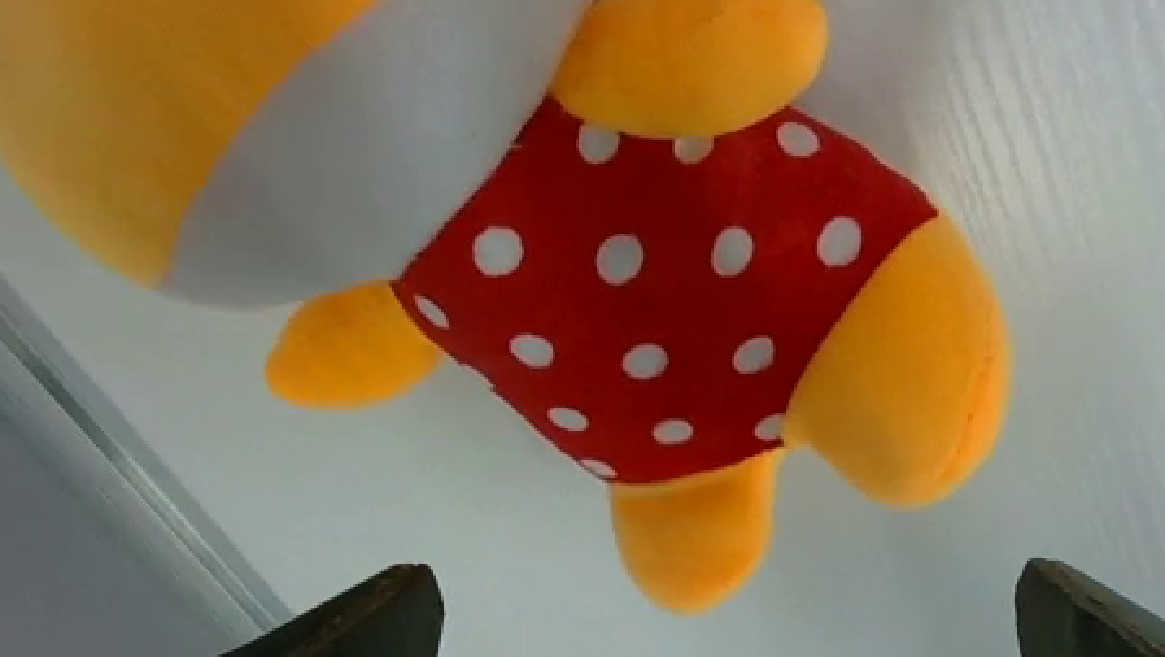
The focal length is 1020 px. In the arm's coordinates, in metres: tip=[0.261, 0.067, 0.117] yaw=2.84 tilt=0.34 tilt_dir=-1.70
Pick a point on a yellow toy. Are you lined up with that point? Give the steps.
Yellow toy: at (315, 68)
Going straight down, the gripper lands at: (740, 442)
Offset right in the picture ≈ -0.052 m
Offset up in the picture ≈ 0.071 m
Picture right, in the arm's axes = (cos(yaw), sin(yaw)) = (cos(2.84), sin(2.84)) = (-0.955, 0.297)
Picture up, in the arm's axes = (-sin(yaw), cos(yaw)) = (-0.297, -0.955)
Move = offset right · picture right + offset up · picture up = -0.052 · (-0.955, 0.297) + 0.071 · (-0.297, -0.955) = (0.029, -0.083) m
Target = tip + move = (0.261, 0.067) + (0.029, -0.083) = (0.290, -0.016) m
Length of the move = √(0.029² + (-0.083)²) = 0.088 m
Lined up (within 0.02 m)? 0.088 ≥ 0.02, so no
